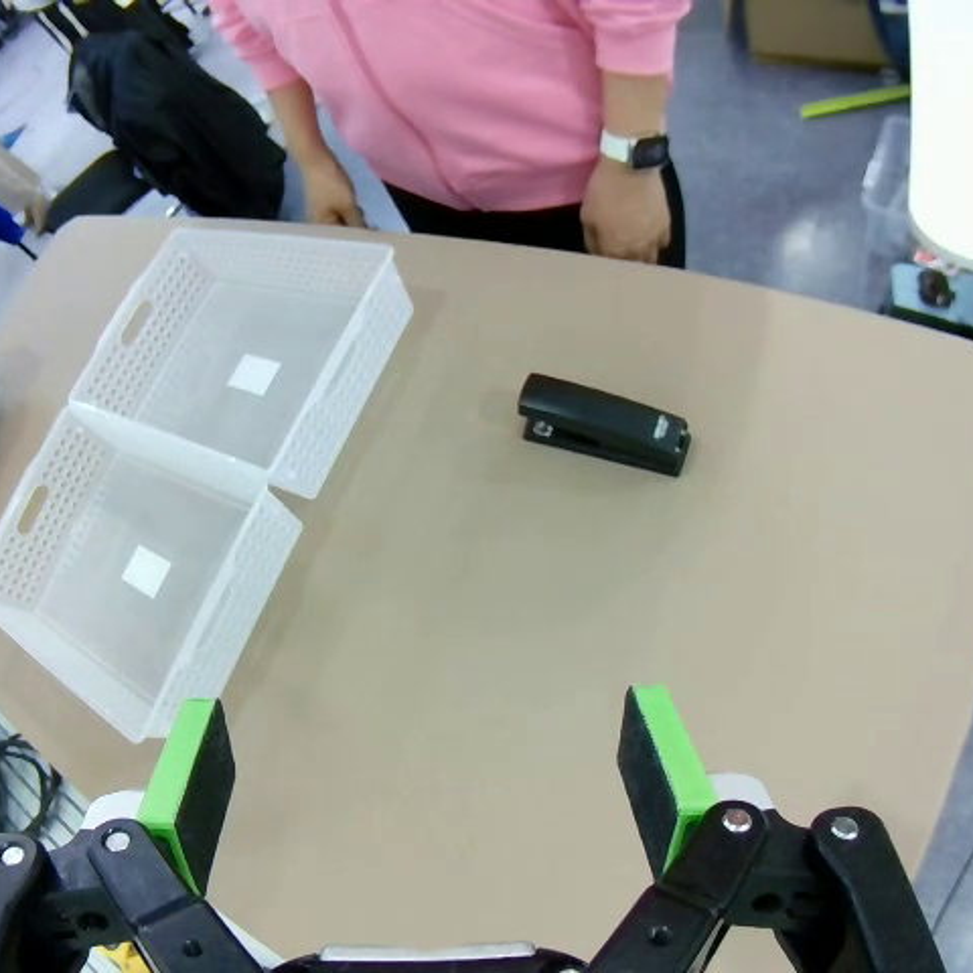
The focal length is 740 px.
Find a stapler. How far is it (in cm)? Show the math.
Position in the image: (603, 420)
Endpoints: (517, 403), (688, 446)
Size in pixels = √((688 - 517)² + (446 - 403)²) = 176 px
Real size ≈ 11.8 cm
Distance from the camera = focal length · real size / size in pixels = 740 · 11.8 / 176 = 49.6 cm
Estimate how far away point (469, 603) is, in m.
0.506
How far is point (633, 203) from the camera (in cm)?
59.8
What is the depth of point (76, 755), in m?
0.590
